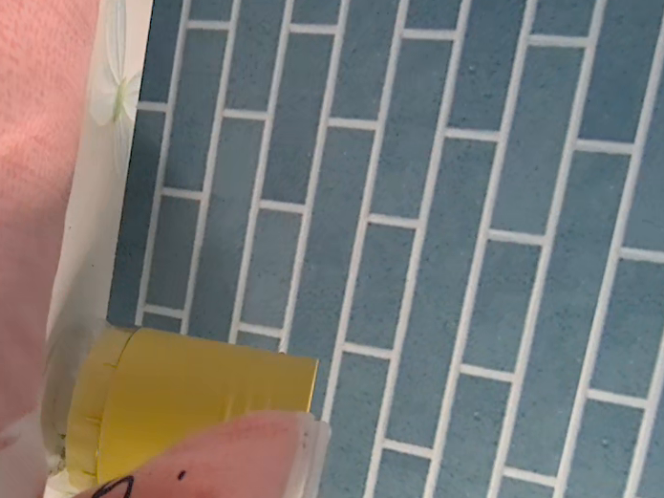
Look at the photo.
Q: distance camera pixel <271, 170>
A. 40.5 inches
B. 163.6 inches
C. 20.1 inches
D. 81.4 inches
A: C.
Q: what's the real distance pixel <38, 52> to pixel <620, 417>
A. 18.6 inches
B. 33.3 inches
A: A.
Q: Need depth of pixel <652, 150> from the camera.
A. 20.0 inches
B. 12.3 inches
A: A.
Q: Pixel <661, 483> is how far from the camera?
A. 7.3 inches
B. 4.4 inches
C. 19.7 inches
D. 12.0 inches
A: C.
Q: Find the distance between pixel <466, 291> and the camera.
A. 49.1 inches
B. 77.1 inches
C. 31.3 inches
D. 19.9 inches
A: D.
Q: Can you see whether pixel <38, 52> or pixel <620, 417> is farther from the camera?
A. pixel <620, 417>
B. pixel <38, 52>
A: A.
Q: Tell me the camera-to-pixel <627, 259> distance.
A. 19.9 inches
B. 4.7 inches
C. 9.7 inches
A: A.
